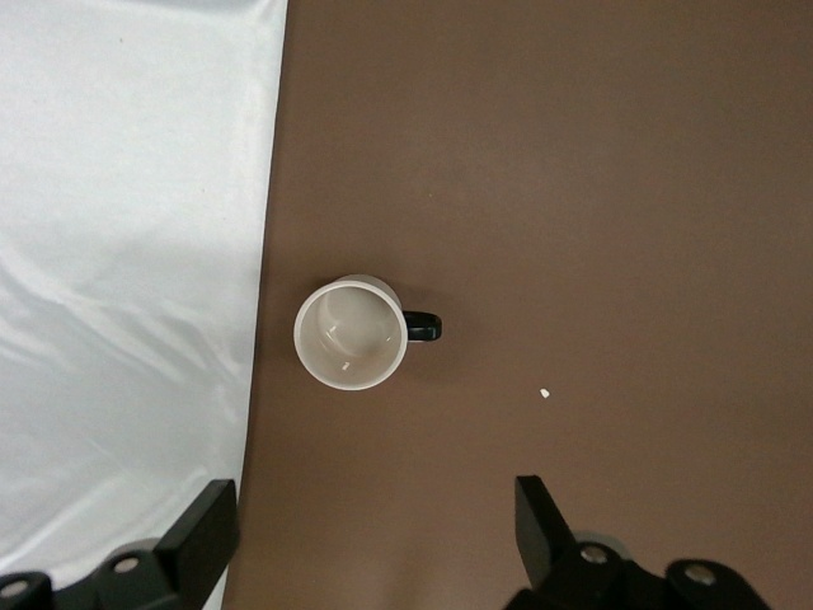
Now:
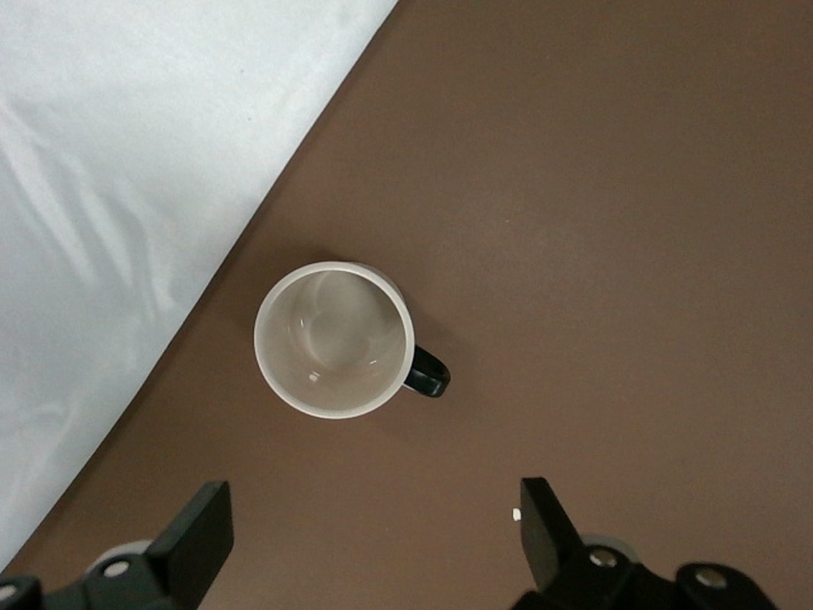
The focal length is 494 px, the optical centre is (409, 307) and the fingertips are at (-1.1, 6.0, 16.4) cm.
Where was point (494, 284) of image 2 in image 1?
[444, 242]
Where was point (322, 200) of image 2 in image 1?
[299, 246]
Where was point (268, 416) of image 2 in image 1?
[335, 405]
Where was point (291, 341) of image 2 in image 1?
[326, 349]
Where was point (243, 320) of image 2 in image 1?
[289, 353]
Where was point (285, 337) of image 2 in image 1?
[321, 349]
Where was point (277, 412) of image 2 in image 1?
[342, 402]
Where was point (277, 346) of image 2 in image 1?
[318, 357]
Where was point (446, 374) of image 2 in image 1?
[437, 320]
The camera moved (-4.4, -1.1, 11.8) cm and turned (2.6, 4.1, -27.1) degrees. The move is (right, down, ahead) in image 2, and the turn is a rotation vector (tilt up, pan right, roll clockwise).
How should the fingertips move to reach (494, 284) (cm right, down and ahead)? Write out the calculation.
In image 1: (444, 242)
Lens distortion: small
Without the rotation = (444, 242) rotated by (-2.6, -4.1, 27.1) degrees = (430, 279)
Parallax in x = 430 - 494 = -64 px
Pixels from centre = 430 - 409 = 21 px
Depth = (focal length * move right - pixels from centre * move ahead) / parallax = (494 * (-4.4) - 21 * 11.8) / (-64) = (-2173.6 - 247.8) / (-64) = -2421.4 / (-64) = 37.8 cm
Right of the camera = (x - centre x) * depth / focal length = (494 - 409) * 37.8 / 494 = 6.5 cm
Down from the camera = (y - centre y) * depth / focal length = (284 - 307) * 37.8 / 494 = -1.8 cm
Offset = (right, down, depth) - fingertips = (6.5, -1.8, 37.8) - (-1.1, 6.0, 16.4) = (7.6, -7.8, 21.4) cm
Would the fingertips close on that exact spot? no
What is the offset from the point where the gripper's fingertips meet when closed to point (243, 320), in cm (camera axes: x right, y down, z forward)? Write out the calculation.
In image 1: (289, 353)
Lens distortion: small, but the parallax is too slight for a reliable depth
Estimated depth ~ 37.5 cm
Right of the camera ~ -12.7 cm
Down from the camera ~ 1.1 cm
Offset = (right, down, depth) - fingertips = (-12.7, 1.1, 37.5) - (-1.1, 6.0, 16.4) = (-11.6, -4.9, 21.1) cm
Would the fingertips close on that exact spot? no
